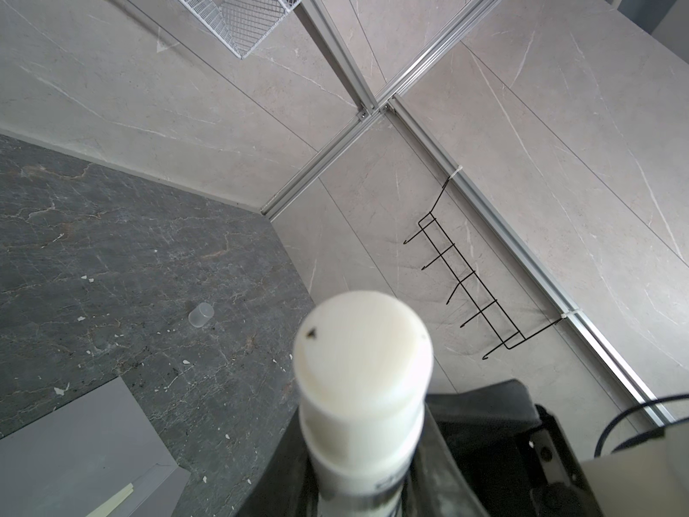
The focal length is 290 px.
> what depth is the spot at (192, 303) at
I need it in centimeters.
47 cm
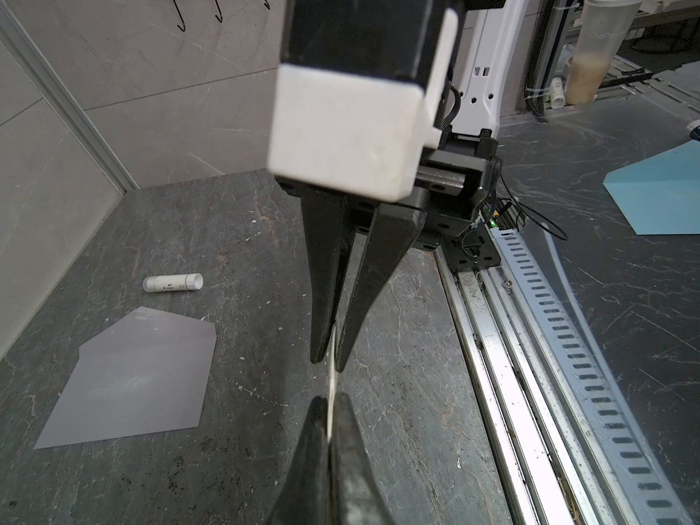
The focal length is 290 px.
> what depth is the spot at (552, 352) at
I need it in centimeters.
36 cm
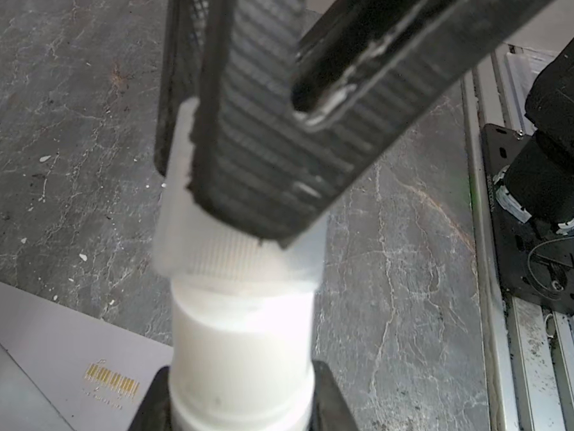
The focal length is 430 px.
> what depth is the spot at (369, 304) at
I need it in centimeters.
33 cm
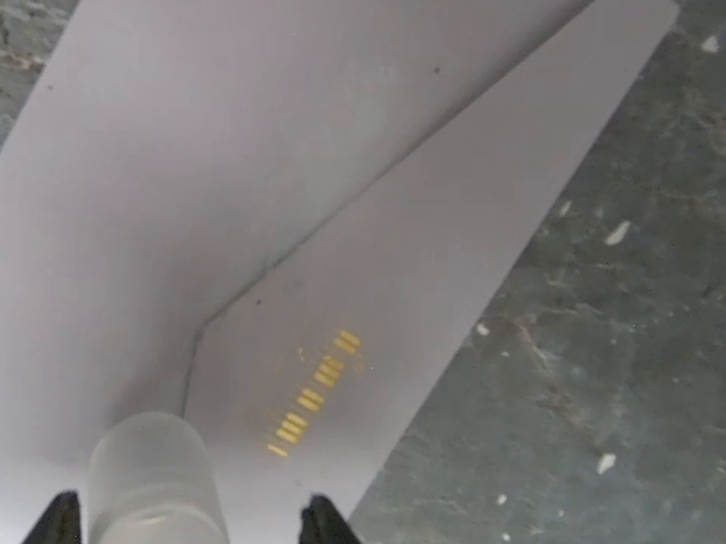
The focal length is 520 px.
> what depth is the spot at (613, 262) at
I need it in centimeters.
16 cm
